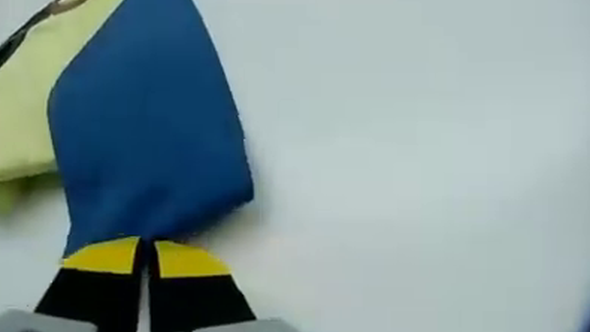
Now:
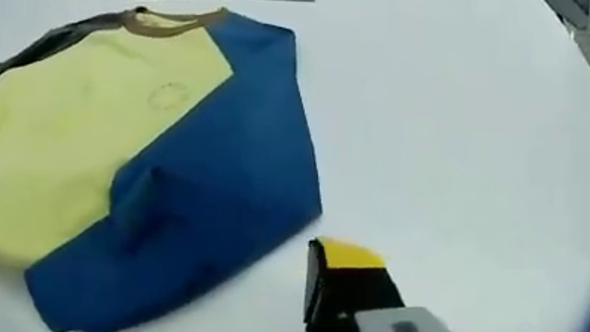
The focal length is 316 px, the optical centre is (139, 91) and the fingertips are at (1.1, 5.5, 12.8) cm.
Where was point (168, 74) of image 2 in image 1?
[85, 28]
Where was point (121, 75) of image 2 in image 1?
[53, 48]
